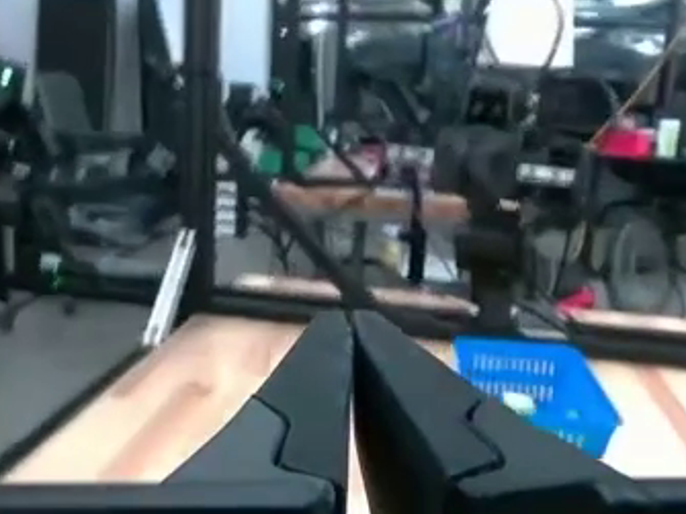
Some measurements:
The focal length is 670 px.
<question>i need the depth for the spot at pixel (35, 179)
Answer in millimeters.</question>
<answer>859 mm.</answer>
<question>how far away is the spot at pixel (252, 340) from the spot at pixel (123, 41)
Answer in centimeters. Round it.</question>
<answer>331 cm.</answer>
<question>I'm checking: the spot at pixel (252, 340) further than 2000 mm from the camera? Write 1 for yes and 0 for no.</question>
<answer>0</answer>
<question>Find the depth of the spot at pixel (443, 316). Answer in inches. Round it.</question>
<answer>33 in.</answer>
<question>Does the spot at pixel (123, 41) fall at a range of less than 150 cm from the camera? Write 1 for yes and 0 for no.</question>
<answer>0</answer>
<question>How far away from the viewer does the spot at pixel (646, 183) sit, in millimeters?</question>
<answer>4053 mm.</answer>
